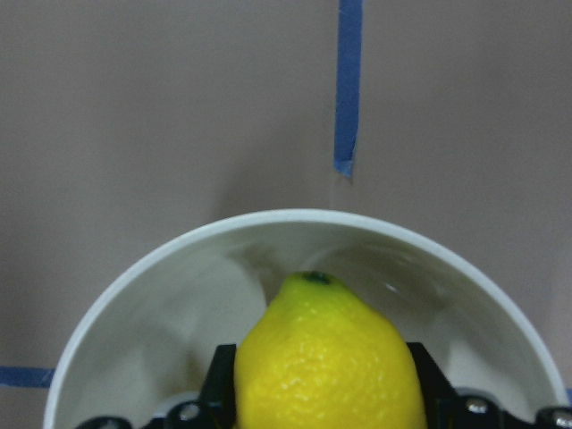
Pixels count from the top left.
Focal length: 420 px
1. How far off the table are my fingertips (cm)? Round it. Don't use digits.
three centimetres
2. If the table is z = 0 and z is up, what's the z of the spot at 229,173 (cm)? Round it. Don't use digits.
zero centimetres
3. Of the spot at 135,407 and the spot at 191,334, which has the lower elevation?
the spot at 191,334
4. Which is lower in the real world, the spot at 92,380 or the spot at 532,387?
the spot at 532,387
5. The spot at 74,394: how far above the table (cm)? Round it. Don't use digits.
seven centimetres
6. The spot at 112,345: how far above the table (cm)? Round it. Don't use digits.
five centimetres
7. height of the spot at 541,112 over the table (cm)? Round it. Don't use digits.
zero centimetres
